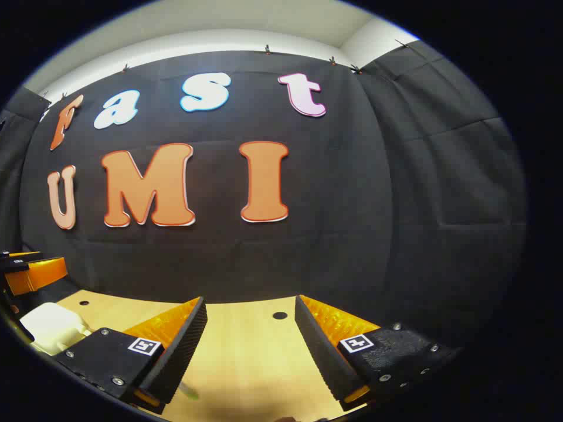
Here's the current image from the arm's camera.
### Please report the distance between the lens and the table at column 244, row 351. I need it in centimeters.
Estimated at 36.9 cm.

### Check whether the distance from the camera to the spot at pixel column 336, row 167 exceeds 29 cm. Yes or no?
yes

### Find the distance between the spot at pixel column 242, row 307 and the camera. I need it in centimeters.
Roughly 62.9 cm from the viewpoint.

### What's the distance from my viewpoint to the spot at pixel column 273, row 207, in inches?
Roughly 25.4 in.

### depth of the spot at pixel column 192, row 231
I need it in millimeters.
The spot at pixel column 192, row 231 sits about 571 mm away.

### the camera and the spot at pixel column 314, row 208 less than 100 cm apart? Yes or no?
yes

